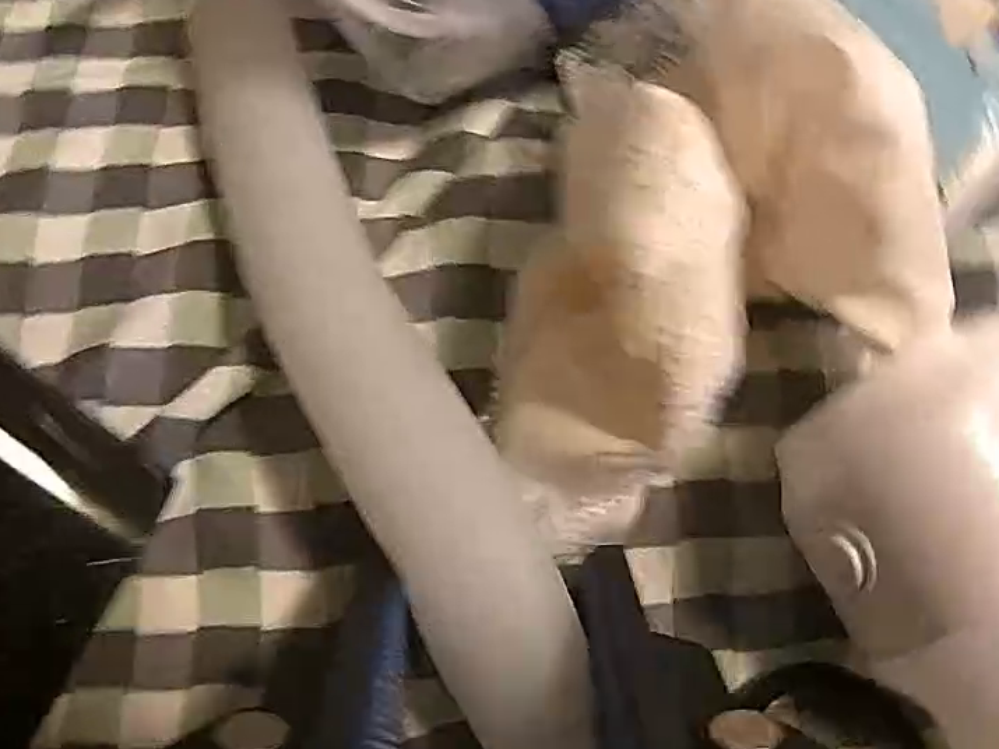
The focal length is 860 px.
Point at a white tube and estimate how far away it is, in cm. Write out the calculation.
Location: (433, 491)
Edges: (378, 541), (512, 475)
Apparent size = √((512 - 378)² + (541 - 475)²) = 149 px
Real size ≈ 2.0 cm
Distance = focal length · real size / apparent size = 860 · 2.0 / 149 = 11.5 cm
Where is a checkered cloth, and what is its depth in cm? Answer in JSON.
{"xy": [14, 162], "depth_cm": 14.0}
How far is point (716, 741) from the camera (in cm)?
7.6
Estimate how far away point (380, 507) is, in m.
0.114
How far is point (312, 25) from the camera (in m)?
0.159
